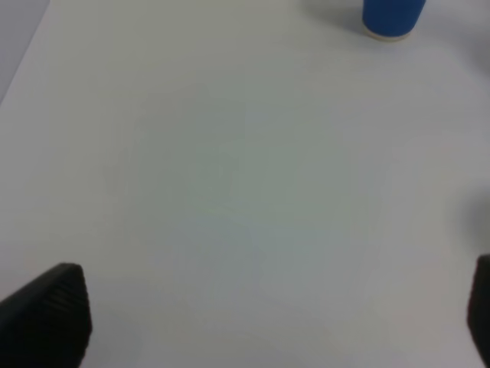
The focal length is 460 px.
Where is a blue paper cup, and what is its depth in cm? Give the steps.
Pixel: (388, 19)
Edge pixels: (363, 20), (416, 20)
Size in the image = 416 - 363 = 53 px
Physical size ≈ 5.0 cm
Depth = focal length · physical size / size in the image = 460 · 5.0 / 53 = 43.4 cm
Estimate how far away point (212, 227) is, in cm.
34.8
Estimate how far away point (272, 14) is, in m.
0.497
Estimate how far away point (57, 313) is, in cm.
10.4
